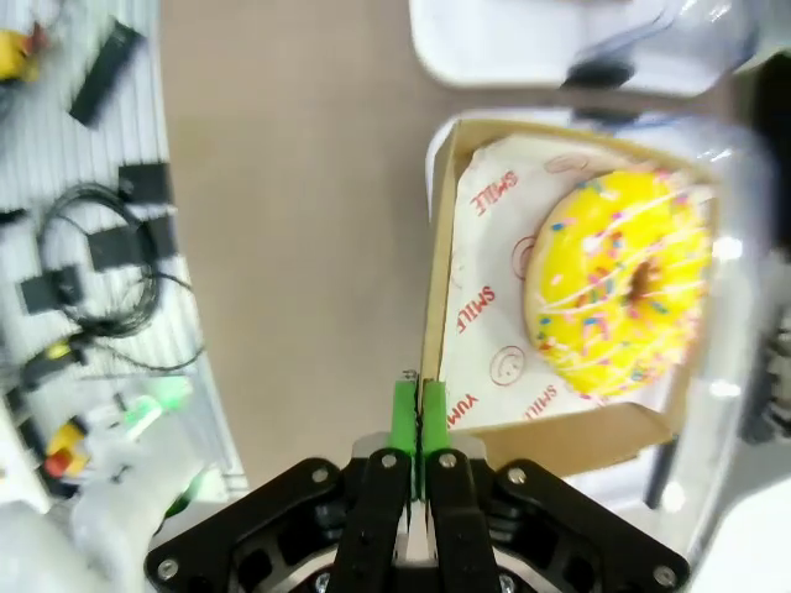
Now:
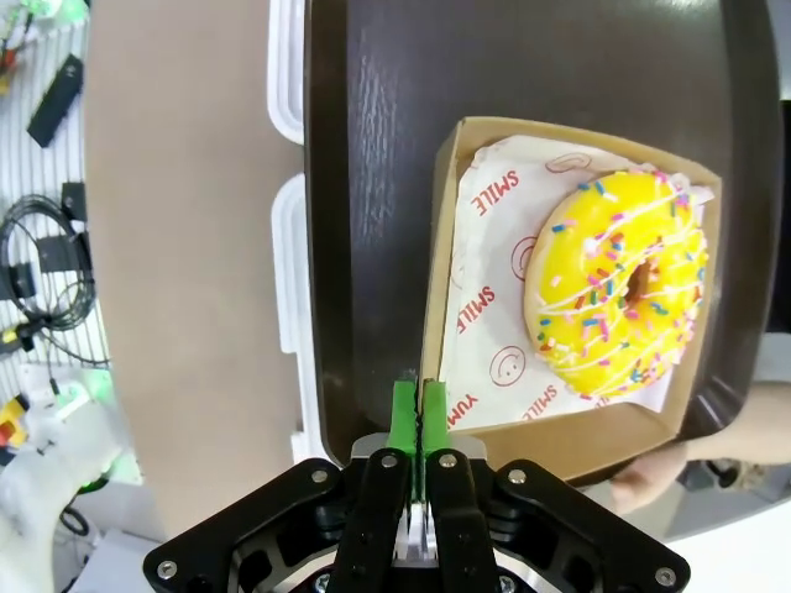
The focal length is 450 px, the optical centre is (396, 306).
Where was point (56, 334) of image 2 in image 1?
[115, 342]
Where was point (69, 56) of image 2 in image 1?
[115, 22]
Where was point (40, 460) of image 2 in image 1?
[116, 488]
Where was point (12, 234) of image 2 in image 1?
[55, 232]
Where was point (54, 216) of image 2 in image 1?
[112, 205]
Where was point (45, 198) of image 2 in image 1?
[97, 185]
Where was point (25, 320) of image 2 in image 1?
[78, 330]
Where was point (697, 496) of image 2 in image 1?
[757, 451]
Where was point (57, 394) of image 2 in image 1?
[124, 411]
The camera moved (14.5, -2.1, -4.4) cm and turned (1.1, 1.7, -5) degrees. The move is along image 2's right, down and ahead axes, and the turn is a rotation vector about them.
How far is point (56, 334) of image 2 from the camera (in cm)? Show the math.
Match in image 1: (115, 342)
Lens distortion: too large to triangulate
Estimated depth ≈ 62.1 cm
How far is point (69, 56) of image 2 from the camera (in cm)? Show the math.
Match in image 1: (115, 22)
Lens distortion: too large to triangulate
Estimated depth ≈ 48.4 cm
